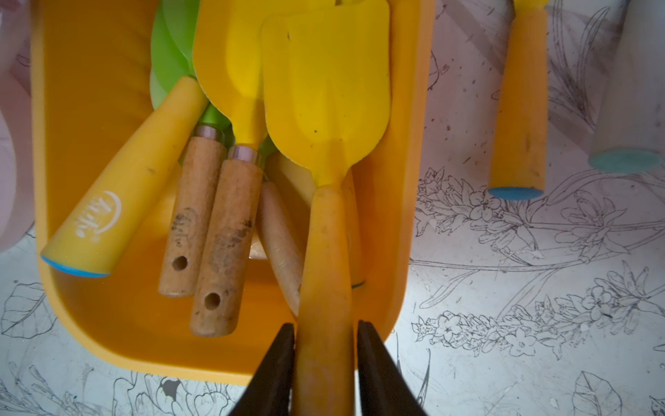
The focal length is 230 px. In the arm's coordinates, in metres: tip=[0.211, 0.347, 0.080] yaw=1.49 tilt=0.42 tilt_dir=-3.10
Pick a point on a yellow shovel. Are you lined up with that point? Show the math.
Yellow shovel: pixel (326, 77)
Going straight down, the gripper lands at: (328, 337)
Offset right in the picture ≈ -0.003 m
Offset up in the picture ≈ 0.110 m
Picture right, in the arm's axes = (cos(yaw), sin(yaw)) = (cos(1.49), sin(1.49)) = (0.081, 0.997)
Picture up, in the arm's axes = (-sin(yaw), cos(yaw)) = (-0.997, 0.081)
Move = offset right × picture right + offset up × picture up = -0.003 × (0.081, 0.997) + 0.110 × (-0.997, 0.081) = (-0.110, 0.006) m
New position = tip + move = (0.211, 0.347) + (-0.110, 0.006) = (0.101, 0.353) m
Distance to move = √((-0.110)² + 0.006²) = 0.110 m
Lined up (within 0.02 m)? 0.110 ≥ 0.02, so no
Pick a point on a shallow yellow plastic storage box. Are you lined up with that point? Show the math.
Shallow yellow plastic storage box: pixel (91, 38)
Going straight down, the gripper lands at: (328, 337)
Offset right in the picture ≈ -0.120 m
Offset up in the picture ≈ 0.126 m
Picture right, in the arm's axes = (cos(yaw), sin(yaw)) = (cos(1.49), sin(1.49)) = (0.081, 0.997)
Picture up, in the arm's axes = (-sin(yaw), cos(yaw)) = (-0.997, 0.081)
Move = offset right × picture right + offset up × picture up = -0.120 × (0.081, 0.997) + 0.126 × (-0.997, 0.081) = (-0.135, -0.109) m
New position = tip + move = (0.211, 0.347) + (-0.135, -0.109) = (0.076, 0.238) m
Distance to move = √((-0.135)² + (-0.109)²) = 0.174 m
Lined up (within 0.02 m)? 0.174 ≥ 0.02, so no
